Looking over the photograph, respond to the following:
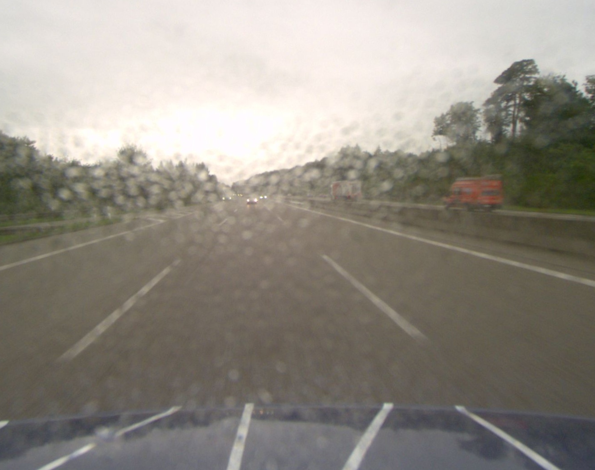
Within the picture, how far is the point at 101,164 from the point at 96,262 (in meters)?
66.8

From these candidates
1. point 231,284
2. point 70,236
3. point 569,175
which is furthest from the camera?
point 569,175

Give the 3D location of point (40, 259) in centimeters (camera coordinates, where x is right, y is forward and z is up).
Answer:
(-726, 1084, -70)

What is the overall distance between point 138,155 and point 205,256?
5112cm

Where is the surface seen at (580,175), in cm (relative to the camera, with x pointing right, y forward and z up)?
(3056, 4866, 672)

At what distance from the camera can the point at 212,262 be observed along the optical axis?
33.5 feet

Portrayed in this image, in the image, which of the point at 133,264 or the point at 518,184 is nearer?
the point at 133,264

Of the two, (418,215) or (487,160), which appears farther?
(487,160)

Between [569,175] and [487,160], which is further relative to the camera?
[487,160]

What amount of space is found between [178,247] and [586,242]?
1074cm

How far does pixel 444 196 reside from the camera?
6907 centimetres

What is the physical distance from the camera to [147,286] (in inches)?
297

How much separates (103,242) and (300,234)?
7.63 m

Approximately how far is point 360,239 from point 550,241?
17.2 ft

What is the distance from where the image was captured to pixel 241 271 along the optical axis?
899 cm

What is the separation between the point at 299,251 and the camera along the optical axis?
39.5 ft

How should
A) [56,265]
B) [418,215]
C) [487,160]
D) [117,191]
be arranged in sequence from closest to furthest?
[56,265]
[418,215]
[117,191]
[487,160]

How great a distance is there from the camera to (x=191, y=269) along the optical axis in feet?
30.3

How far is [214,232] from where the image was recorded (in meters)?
18.3

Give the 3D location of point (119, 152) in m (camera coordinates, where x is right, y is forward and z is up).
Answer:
(-26.20, 56.35, 11.89)

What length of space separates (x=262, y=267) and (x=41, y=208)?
3458 cm

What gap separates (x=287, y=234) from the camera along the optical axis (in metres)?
16.8

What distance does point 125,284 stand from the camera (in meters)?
7.74
